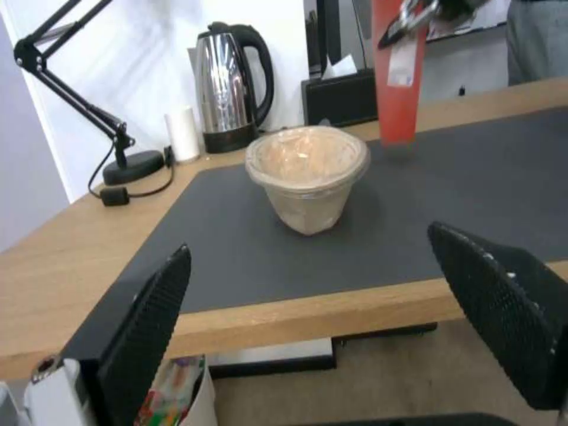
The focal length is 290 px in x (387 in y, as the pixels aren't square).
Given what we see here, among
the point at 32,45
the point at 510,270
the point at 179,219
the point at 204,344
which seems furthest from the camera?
the point at 32,45

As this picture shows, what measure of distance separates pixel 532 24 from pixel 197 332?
127.6cm

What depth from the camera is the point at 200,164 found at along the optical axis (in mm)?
688

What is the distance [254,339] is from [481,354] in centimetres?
130.5

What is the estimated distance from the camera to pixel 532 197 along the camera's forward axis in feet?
1.07

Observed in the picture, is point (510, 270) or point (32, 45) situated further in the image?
point (32, 45)

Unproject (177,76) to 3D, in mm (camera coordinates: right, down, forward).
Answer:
(-314, -315, 829)

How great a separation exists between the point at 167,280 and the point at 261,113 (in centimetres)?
73.0

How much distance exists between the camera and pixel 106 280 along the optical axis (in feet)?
1.08

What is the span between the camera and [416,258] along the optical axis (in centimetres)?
27.1

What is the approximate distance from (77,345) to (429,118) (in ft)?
2.46

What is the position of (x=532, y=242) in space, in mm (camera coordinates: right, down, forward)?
(229, 15, 264)

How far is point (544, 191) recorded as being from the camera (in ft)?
1.09

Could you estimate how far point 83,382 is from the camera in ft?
0.21

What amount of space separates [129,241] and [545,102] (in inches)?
33.42

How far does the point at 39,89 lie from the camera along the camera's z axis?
830mm

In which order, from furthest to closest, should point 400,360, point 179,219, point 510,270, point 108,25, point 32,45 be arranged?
1. point 400,360
2. point 108,25
3. point 32,45
4. point 179,219
5. point 510,270

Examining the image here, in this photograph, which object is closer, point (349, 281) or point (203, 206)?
point (349, 281)

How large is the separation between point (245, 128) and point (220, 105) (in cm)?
7.7

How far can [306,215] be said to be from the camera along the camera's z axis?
0.31m

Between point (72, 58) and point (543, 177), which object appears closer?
point (543, 177)

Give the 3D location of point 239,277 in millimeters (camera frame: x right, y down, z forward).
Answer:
(-46, 44, 291)

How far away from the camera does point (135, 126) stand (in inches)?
34.50
